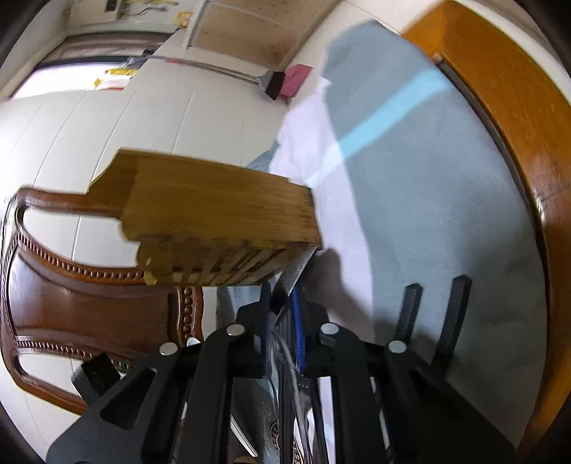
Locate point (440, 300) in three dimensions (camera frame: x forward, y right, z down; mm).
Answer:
(73, 67, 29)

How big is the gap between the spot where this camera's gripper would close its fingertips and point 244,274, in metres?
0.09

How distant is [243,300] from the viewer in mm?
308

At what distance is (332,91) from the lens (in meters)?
0.14

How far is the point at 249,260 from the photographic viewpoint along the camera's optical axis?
166 mm

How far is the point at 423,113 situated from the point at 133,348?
15.76 inches

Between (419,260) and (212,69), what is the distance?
144.5 cm

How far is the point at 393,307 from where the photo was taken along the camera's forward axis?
0.316ft

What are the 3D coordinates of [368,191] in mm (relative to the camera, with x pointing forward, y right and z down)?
(117, 48, -23)

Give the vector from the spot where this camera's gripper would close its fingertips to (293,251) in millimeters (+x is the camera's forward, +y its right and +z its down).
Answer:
(30, 7, -23)

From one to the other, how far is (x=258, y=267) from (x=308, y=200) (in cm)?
7.2

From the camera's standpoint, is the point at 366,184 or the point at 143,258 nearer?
the point at 366,184

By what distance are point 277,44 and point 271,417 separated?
72.15 inches

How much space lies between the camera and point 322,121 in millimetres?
157

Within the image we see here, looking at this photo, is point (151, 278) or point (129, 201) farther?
point (151, 278)

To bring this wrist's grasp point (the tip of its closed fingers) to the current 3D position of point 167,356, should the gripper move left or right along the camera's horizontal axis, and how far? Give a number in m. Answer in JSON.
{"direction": "left", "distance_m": 0.041}

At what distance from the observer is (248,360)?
6.7cm

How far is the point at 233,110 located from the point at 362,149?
108.7 centimetres

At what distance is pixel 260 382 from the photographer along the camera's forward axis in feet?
0.77

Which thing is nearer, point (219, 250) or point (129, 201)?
point (129, 201)

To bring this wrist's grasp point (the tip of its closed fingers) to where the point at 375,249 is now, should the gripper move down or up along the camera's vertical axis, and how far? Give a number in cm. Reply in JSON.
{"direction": "up", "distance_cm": 2.7}

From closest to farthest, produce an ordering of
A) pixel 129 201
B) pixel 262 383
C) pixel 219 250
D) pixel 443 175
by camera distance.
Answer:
1. pixel 443 175
2. pixel 129 201
3. pixel 219 250
4. pixel 262 383

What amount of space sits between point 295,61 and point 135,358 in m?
1.76

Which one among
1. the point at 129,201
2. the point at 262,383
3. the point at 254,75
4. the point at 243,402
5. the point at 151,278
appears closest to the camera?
the point at 129,201

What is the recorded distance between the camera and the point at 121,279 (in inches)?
10.23

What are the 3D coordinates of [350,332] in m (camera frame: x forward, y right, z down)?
(0.077, 0.027, 0.039)

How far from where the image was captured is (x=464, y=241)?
0.215ft
